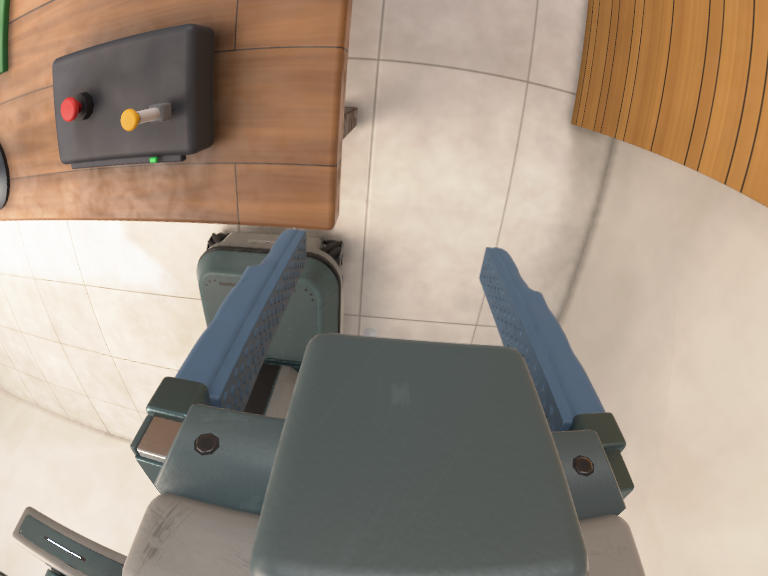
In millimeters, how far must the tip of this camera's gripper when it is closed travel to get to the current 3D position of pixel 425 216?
1059

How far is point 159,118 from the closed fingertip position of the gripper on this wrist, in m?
0.29

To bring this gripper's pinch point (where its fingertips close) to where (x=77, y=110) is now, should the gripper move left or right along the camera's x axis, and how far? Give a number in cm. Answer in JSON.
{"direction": "left", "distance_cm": 33.2}

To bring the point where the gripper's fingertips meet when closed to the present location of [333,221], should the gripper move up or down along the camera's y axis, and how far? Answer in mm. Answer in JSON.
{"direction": "up", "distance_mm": 62}

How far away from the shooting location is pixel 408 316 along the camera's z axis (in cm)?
140.2

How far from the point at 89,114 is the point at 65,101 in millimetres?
36

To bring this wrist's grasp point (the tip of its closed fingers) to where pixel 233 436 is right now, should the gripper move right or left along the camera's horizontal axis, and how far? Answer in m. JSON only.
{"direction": "left", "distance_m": 0.031}

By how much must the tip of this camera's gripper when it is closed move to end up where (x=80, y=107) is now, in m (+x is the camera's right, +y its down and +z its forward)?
(-0.339, -0.183, 0.110)

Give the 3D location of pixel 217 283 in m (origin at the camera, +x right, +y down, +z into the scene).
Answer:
(-0.502, -0.014, 1.047)

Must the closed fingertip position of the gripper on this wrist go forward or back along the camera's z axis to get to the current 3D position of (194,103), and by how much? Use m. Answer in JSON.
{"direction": "forward", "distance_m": 0.137}

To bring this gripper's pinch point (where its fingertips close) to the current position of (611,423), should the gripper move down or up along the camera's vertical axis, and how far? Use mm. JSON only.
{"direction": "down", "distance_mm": 49}

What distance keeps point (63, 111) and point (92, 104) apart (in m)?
0.04

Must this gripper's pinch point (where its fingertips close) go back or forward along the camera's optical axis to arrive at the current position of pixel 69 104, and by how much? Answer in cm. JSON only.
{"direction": "forward", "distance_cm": 9.3}

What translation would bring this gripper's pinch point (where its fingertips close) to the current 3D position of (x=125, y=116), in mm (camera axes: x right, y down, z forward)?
(-226, -131, 73)

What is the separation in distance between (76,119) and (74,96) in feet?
0.09

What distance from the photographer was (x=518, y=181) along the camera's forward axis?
1.12 meters

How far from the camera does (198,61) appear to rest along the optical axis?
0.29 metres

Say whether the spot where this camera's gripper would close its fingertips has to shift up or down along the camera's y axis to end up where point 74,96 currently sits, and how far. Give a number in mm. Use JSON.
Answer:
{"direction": "up", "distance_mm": 197}

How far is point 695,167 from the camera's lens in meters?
0.49

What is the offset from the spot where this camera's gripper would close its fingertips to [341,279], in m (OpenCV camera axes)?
(-0.138, -0.011, 0.988)
